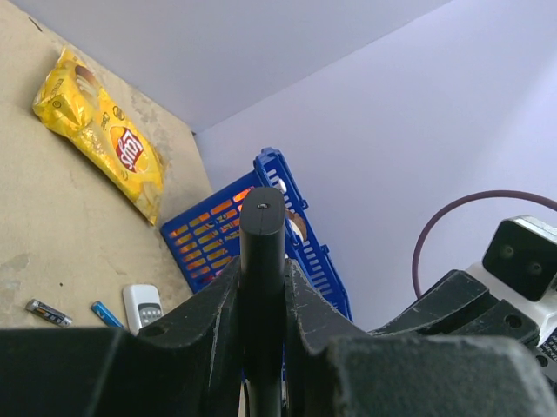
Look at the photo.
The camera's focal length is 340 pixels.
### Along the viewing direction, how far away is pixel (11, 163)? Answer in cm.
34.7 cm.

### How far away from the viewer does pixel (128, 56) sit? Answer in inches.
24.2 in.

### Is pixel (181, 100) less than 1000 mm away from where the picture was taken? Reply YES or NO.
YES.

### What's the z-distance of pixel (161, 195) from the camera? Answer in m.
0.612 m.

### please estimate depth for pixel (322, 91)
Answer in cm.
88.5 cm.

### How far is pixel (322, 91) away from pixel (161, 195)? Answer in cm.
50.9 cm.

